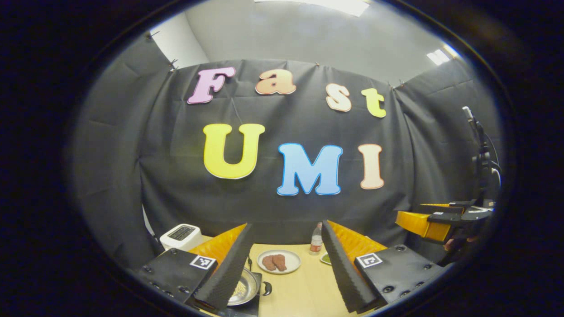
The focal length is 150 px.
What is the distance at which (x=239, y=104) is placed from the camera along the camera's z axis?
75.2cm

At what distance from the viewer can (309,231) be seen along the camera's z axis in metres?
0.73

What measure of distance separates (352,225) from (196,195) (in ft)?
3.16

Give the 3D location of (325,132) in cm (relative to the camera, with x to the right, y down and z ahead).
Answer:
(24.2, -16.6, 76.5)

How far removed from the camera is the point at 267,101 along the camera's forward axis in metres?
0.76

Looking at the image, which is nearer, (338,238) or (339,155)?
(338,238)

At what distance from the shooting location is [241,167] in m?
0.71

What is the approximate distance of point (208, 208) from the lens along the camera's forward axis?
2.272ft

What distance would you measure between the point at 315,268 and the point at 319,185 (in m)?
0.51

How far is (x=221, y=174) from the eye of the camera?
69.9cm

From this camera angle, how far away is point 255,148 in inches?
28.34

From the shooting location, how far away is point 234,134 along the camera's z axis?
0.73m

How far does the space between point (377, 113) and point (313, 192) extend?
768mm

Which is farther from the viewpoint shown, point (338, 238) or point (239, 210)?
point (239, 210)

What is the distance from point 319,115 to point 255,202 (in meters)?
0.65

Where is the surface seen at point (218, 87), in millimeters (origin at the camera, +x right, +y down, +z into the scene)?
(-412, -525, 765)

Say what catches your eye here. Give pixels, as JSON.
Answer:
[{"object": "dark induction cooktop", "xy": [249, 308]}, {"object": "pot", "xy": [243, 289]}]
